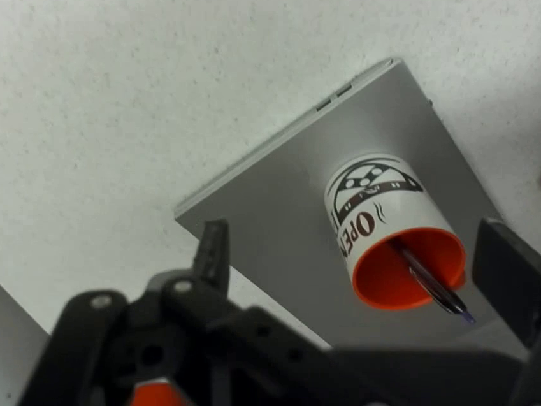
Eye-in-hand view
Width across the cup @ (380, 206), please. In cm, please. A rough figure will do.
Roughly 8 cm.
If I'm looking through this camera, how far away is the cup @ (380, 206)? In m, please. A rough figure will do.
Around 0.34 m.
